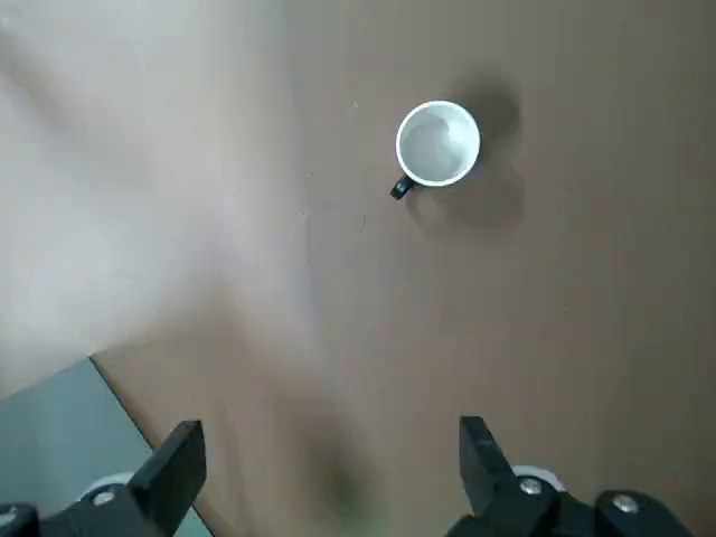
What's the distance from my viewpoint to the spot at (590,371)?
Answer: 613mm
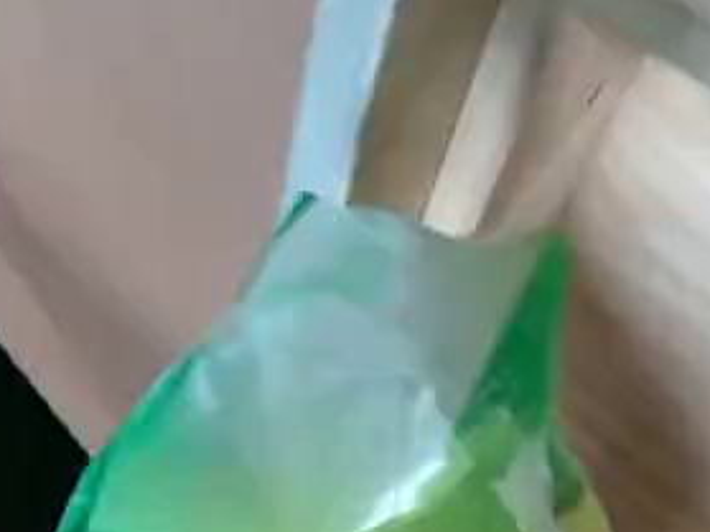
What's the distance from my viewpoint to the spot at (665,16)?
Answer: 195mm
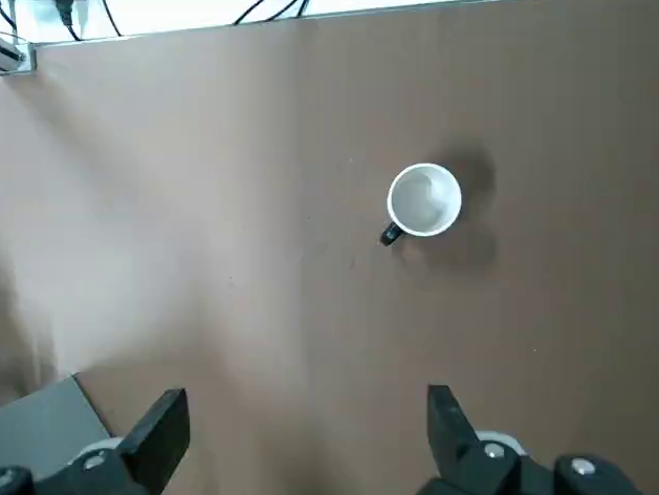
What's the distance from my viewpoint to the spot at (269,416)?
Answer: 643mm
